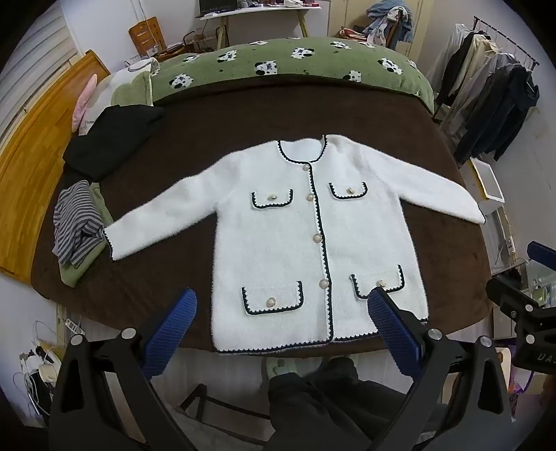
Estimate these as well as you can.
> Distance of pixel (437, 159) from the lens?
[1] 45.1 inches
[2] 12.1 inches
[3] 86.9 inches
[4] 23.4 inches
4
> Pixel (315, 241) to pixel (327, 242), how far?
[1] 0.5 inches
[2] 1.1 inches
2
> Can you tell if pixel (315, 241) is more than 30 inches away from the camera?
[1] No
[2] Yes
1
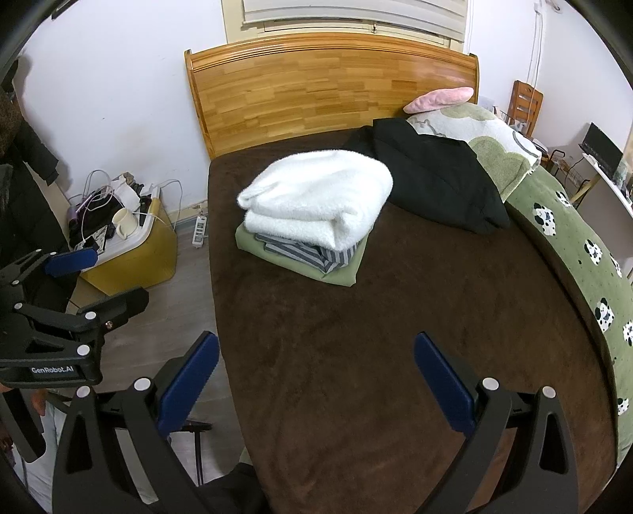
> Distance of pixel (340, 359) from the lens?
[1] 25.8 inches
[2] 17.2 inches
2
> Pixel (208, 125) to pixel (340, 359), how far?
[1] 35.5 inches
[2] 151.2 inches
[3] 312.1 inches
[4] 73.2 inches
1
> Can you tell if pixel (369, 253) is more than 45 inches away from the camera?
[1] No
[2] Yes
1
